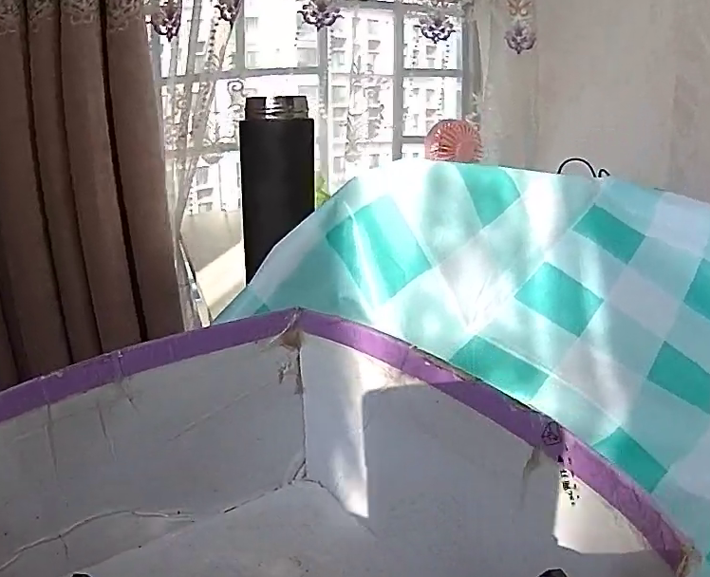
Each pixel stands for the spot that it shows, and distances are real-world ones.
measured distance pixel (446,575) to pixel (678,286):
34.4 cm
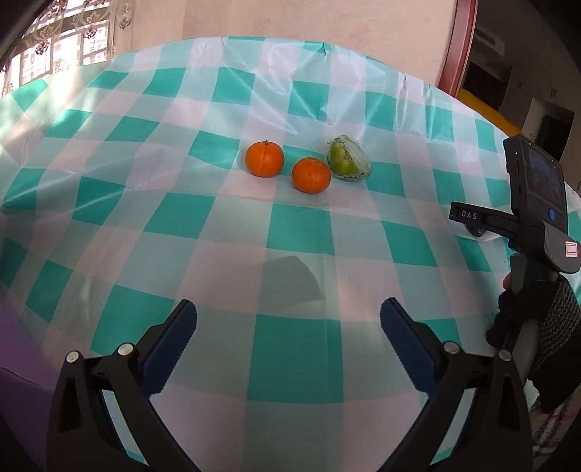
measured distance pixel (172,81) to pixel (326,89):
23.3 cm
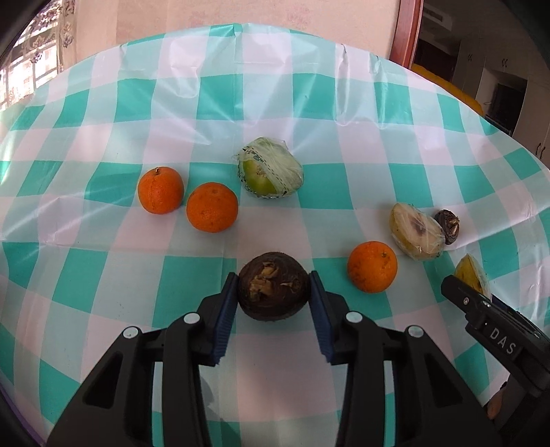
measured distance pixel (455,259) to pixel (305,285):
20.2 cm
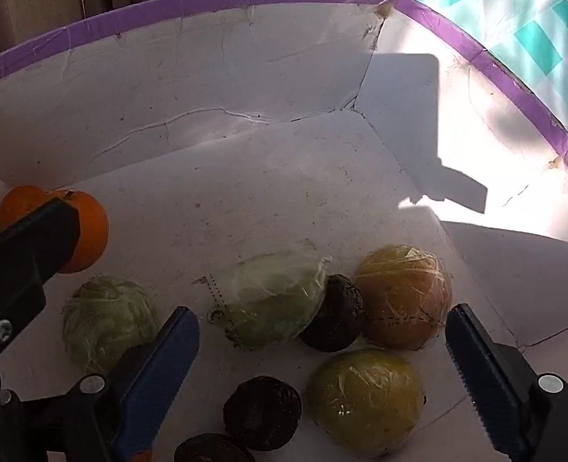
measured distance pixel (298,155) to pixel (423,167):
9.4 cm
